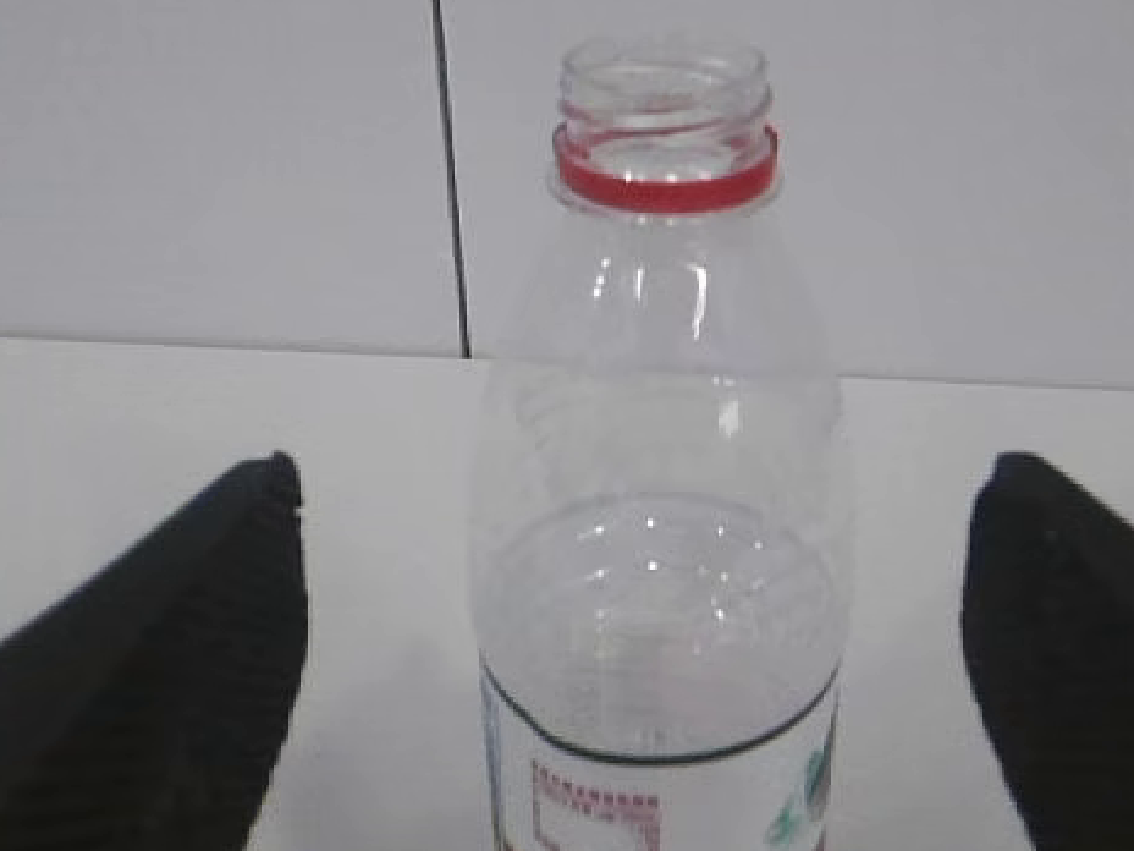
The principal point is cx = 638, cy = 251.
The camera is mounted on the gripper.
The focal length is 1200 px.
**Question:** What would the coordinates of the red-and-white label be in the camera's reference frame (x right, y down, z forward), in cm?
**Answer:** (-0.9, 8.7, 18.6)

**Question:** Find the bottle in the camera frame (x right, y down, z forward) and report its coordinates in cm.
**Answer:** (0.3, 3.4, 17.1)

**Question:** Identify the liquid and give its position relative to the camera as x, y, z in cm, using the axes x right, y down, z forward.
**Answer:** (0.2, 5.5, 17.5)

